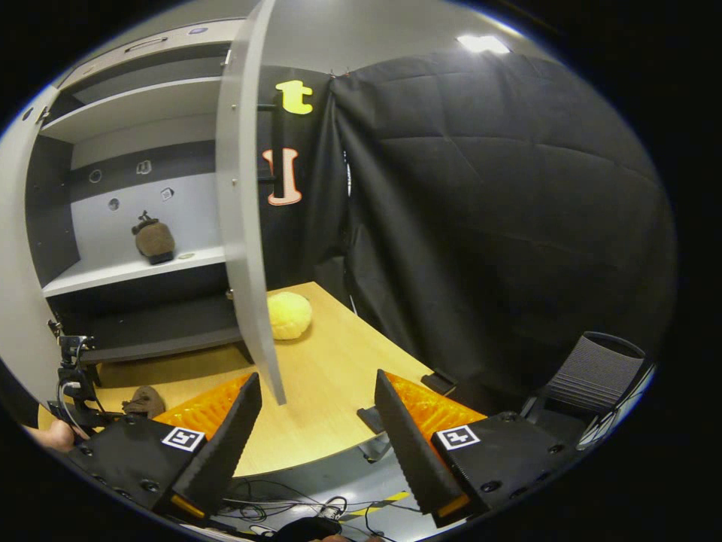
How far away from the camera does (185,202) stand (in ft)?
1.756

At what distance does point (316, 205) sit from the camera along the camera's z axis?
1144mm

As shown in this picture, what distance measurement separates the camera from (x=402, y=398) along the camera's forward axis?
10.6 cm

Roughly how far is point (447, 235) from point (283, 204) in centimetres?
71.9

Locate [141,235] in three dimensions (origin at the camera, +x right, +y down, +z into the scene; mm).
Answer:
(-397, -81, 299)

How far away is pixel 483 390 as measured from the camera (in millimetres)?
842

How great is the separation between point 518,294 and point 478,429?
0.834 m

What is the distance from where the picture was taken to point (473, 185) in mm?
728

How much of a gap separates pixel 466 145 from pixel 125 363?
52.15 inches

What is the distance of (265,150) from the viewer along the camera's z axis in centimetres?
85.8

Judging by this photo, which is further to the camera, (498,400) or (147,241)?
(498,400)

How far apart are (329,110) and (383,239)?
85.6 cm

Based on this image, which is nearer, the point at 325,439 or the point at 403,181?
the point at 325,439

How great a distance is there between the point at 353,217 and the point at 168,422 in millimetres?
1190

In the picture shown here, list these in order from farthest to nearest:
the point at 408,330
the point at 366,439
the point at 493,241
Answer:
the point at 408,330 > the point at 493,241 > the point at 366,439

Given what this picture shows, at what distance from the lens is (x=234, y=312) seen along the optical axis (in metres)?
0.525

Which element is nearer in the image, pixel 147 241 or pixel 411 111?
pixel 147 241

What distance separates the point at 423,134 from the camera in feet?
2.547

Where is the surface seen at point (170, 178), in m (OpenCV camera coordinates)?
(-0.530, -0.317, 0.478)

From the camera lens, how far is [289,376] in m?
0.510

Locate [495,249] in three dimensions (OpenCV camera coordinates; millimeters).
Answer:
(475, -85, 746)

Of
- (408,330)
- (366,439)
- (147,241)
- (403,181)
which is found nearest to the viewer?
(147,241)

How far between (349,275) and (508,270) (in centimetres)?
75.4
